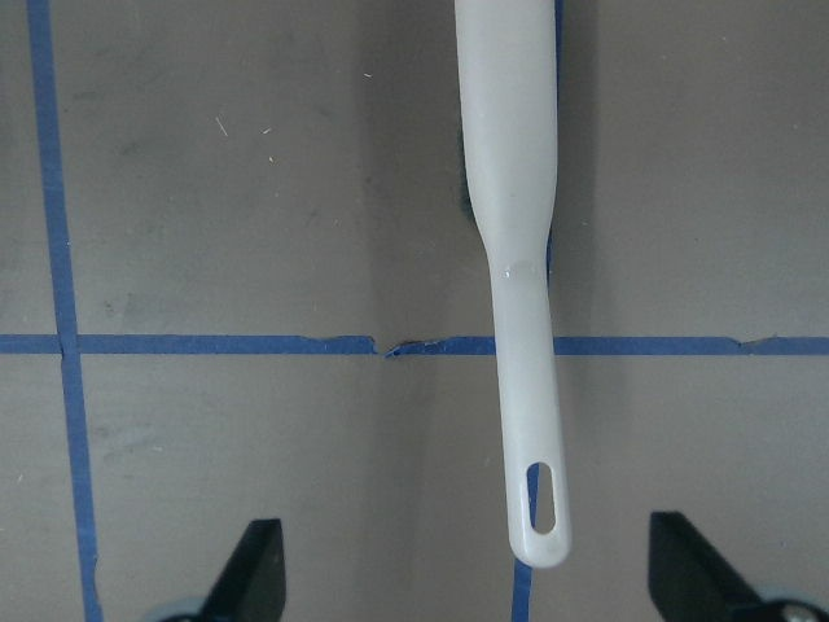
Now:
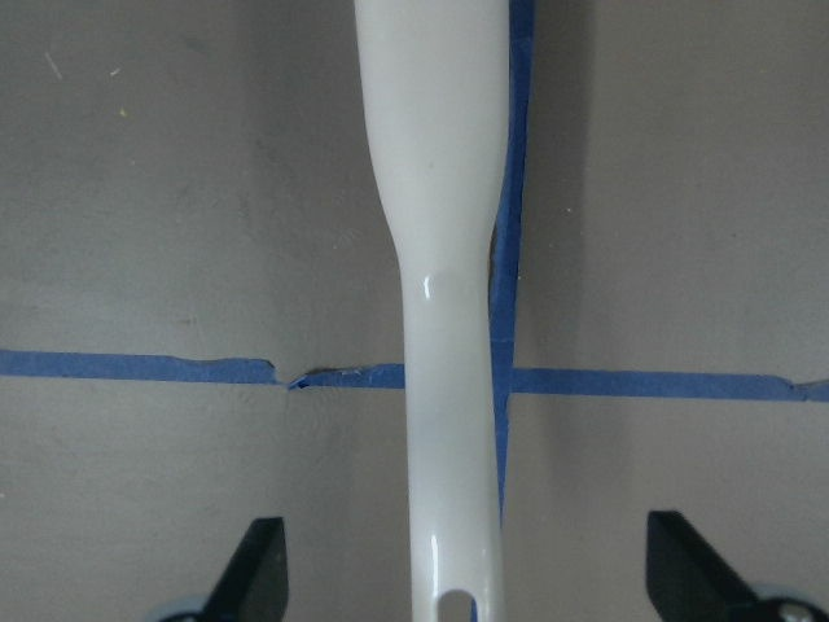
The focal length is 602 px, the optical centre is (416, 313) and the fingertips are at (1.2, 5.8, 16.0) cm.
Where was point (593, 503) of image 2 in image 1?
[605, 435]
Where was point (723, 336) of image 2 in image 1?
[692, 308]
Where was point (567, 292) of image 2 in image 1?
[584, 281]
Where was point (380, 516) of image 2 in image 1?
[450, 453]
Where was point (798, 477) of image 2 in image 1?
[748, 410]
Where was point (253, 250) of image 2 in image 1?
[362, 256]
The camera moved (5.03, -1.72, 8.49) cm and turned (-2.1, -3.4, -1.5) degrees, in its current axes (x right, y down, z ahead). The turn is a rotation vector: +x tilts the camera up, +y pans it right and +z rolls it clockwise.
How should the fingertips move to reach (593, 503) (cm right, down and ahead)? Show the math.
Same point in image 1: (605, 435)
Lens distortion: small
Corrected for the turn = (605, 435) rotated by (2.1, 3.4, 1.5) degrees = (641, 420)
Shift in y = 420 - 503 = -83 px
Pixels from centre = 420 - 313 = 107 px
Depth = (focal length · move down - pixels from centre · move ahead) / shift = (602 · (-1.72) - 107 · 8.49) / (-83) = (-1035.44 - 908.43) / (-83) = -1943.87 / (-83) = 23.4 cm
Right of the camera = (x - centre x) · depth / focal length = (593 - 416) · 23.4 / 602 = 6.9 cm
Down from the camera = (y - centre y) · depth / focal length = (503 - 313) · 23.4 / 602 = 7.4 cm
Offset = (right, down, depth) - fingertips = (6.9, 7.4, 23.4) - (1.2, 5.8, 16.0) = (5.7, 1.6, 7.4) cm
Is that point where the fingertips would close? no
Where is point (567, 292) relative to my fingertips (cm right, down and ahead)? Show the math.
Same point in image 1: (584, 281)
Lens distortion: small
Corrected for the turn = (584, 281) rotated by (2.1, 3.4, 1.5) degrees = (625, 263)
Shift in x = 625 - 567 = 58 px
Pixels from centre = 625 - 416 = 209 px
Depth = (focal length · move right - pixels from centre · move ahead) / shift = (602 · 5.03 - 209 · 8.49) / 58 = (3028.06 - 1774.41) / 58 = 1253.65 / 58 = 21.6 cm
Right of the camera = (x - centre x) · depth / focal length = (567 - 416) · 21.6 / 602 = 5.4 cm
Down from the camera = (y - centre y) · depth / focal length = (292 - 313) · 21.6 / 602 = -0.8 cm
Offset = (right, down, depth) - fingertips = (5.4, -0.8, 21.6) - (1.2, 5.8, 16.0) = (4.2, -6.6, 5.6) cm
Is that point where the fingertips would close? no
